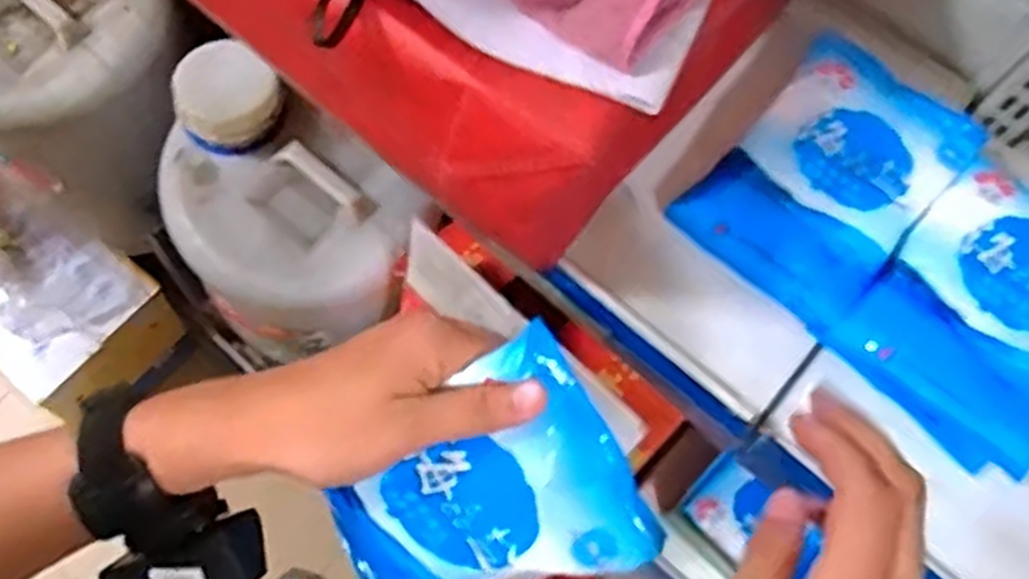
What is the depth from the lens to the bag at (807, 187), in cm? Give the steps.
Edges: (909, 85), (745, 281)
Actual size parallel to the image plane: about 15.4 cm
Size in the image = sqrt((909 - 745)^2 + (281 - 85)^2) = 256 px
Focal length: about 910 px
Depth = focal length * actual size / size in the image = 910 * 15.4 / 256 = 54.7 cm
